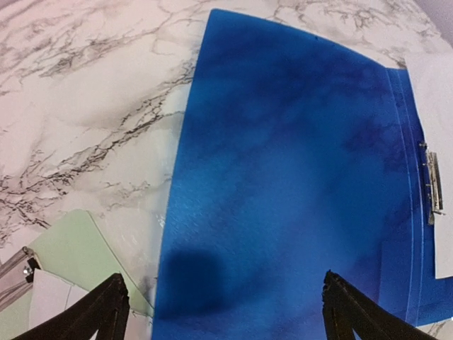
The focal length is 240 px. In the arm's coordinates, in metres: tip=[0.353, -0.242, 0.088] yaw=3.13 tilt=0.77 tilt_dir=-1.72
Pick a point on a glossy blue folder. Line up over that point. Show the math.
Glossy blue folder: pixel (298, 184)
Spot straight below the gripper: (211, 272)
Error right in the image: about 0.068 m
Error up in the image: about 0.066 m
Image right, in the arm's axes = (cos(yaw), sin(yaw)) = (cos(3.13), sin(3.13)) = (-1.000, 0.012)
Image up, in the arm's axes = (-sin(yaw), cos(yaw)) = (-0.012, -1.000)
Move = error right * image right + error up * image up = 0.068 * (-1.000, 0.012) + 0.066 * (-0.012, -1.000) = (-0.069, -0.065) m
New position = tip + move = (0.353, -0.242) + (-0.069, -0.065) = (0.284, -0.307) m
Distance to move = sqrt((-0.069)^2 + (-0.065)^2) = 0.095 m
Lined up before moving (within 0.02 m)? 0.095 >= 0.02, so no
